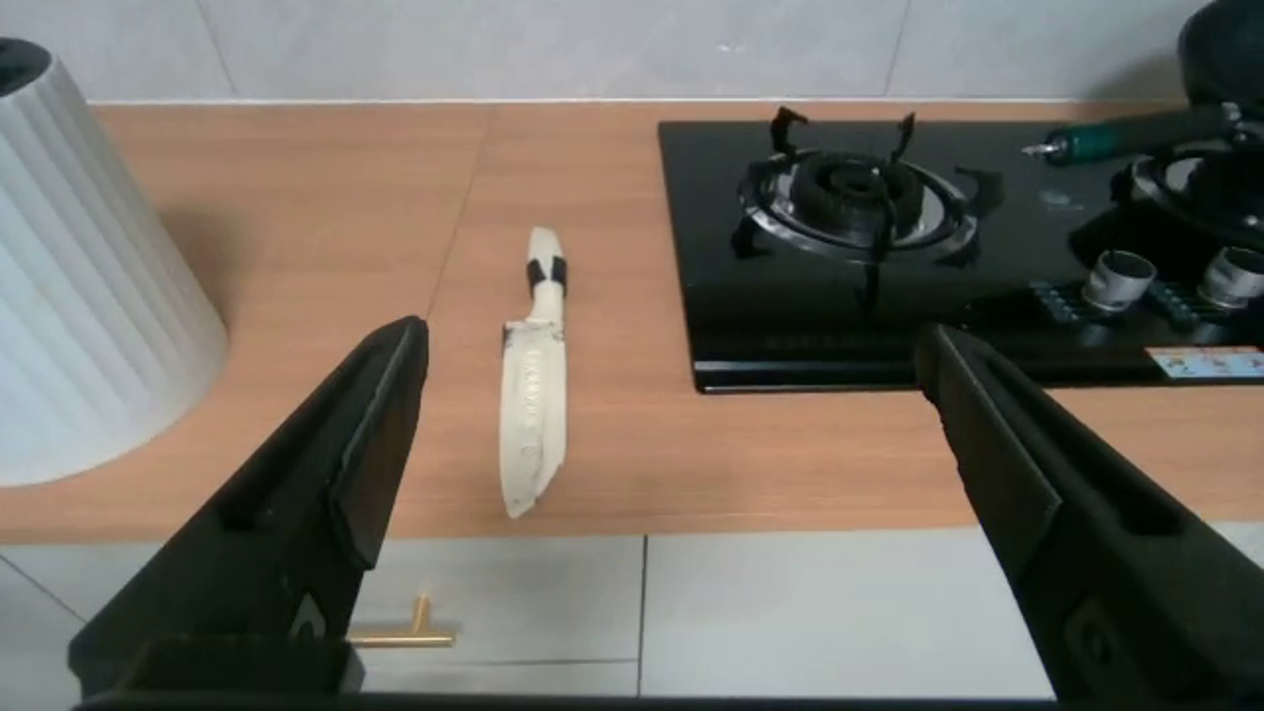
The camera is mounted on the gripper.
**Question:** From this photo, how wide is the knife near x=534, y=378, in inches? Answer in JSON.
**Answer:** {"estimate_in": 1.6}

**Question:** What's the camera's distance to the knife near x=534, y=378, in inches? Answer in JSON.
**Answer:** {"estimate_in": 16.4}

